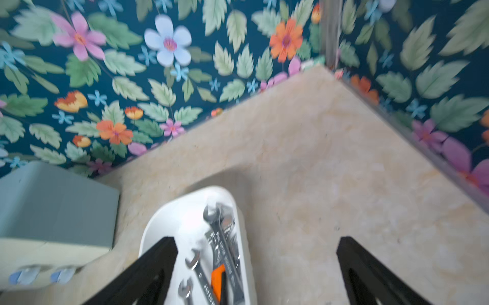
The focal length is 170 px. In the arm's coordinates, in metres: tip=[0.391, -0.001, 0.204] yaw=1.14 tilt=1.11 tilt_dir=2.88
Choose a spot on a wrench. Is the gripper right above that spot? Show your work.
Wrench: pixel (220, 238)
Spot straight below the gripper: (292, 268)
Offset right in the image ≈ -0.111 m
Offset up in the image ≈ 0.040 m
Image right, in the arm's axes = (cos(yaw), sin(yaw)) = (cos(1.14), sin(1.14)) = (0.418, 0.909)
Image up, in the arm's axes = (-sin(yaw), cos(yaw)) = (-0.909, 0.418)
Move = offset right * image right + offset up * image up = -0.111 * (0.418, 0.909) + 0.040 * (-0.909, 0.418) = (-0.083, -0.084) m
Target = tip + move = (0.391, -0.001) + (-0.083, -0.084) = (0.308, -0.085) m
Distance to move = sqrt((-0.083)^2 + (-0.084)^2) = 0.118 m
Lined up (within 0.02 m)? 0.118 >= 0.02, so no
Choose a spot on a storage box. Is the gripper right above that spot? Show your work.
Storage box: pixel (169, 218)
Spot straight below the gripper: (292, 268)
Offset right in the image ≈ -0.198 m
Offset up in the image ≈ 0.069 m
Image right, in the arm's axes = (cos(yaw), sin(yaw)) = (cos(1.14), sin(1.14)) = (0.418, 0.909)
Image up, in the arm's axes = (-sin(yaw), cos(yaw)) = (-0.909, 0.418)
Move = offset right * image right + offset up * image up = -0.198 * (0.418, 0.909) + 0.069 * (-0.909, 0.418) = (-0.145, -0.151) m
Target = tip + move = (0.391, -0.001) + (-0.145, -0.151) = (0.246, -0.152) m
Distance to move = sqrt((-0.145)^2 + (-0.151)^2) = 0.209 m
Lined up (within 0.02 m)? 0.209 >= 0.02, so no
